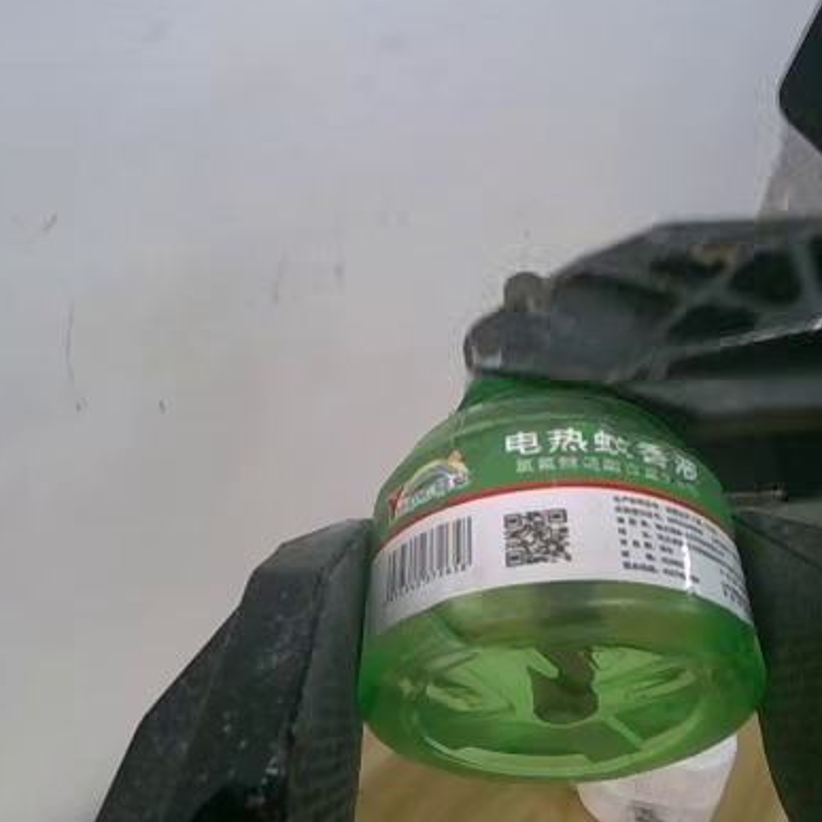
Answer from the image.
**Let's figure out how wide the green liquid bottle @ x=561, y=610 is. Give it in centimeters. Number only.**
4.1

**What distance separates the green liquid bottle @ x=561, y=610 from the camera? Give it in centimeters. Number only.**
7.4

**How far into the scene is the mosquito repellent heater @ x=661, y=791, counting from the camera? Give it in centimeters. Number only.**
32.4

